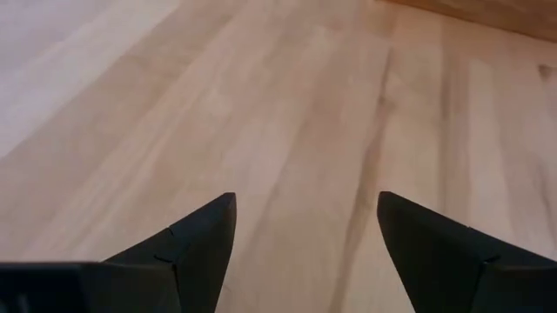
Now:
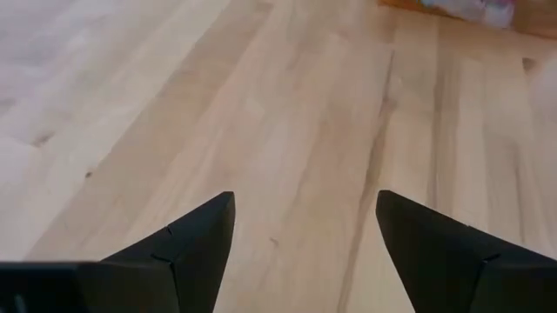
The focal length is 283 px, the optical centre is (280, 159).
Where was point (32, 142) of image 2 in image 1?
out of view
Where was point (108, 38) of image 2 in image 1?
[44, 14]
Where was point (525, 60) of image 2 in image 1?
[541, 67]
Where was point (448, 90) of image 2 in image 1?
[456, 95]
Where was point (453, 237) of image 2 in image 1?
on the gripper
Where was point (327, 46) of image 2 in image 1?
[314, 39]
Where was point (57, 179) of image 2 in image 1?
out of view
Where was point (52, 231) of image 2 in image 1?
out of view
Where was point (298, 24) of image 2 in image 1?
[280, 14]
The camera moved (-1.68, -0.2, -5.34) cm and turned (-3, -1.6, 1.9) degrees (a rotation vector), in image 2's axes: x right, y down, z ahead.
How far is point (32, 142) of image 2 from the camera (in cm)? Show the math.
In image 1: out of view, so can't triangulate
Depth by eye ≈ 21.3 cm
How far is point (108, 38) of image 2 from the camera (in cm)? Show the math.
In image 1: (44, 14)
Lens distortion: small
Without the rotation = (44, 14) rotated by (3, 1.6, -1.9) degrees = (46, 6)
Shift in x = 46 - 108 = -62 px
Pixels from centre = 46 - 280 = -234 px
Depth = (focal length * move right - pixels from centre * move ahead) / shift = (283 * (-1.68) - (-234) * (-5.34)) / (-62) = (-475.44 - 1249.56) / (-62) = -1725 / (-62) = 27.8 cm
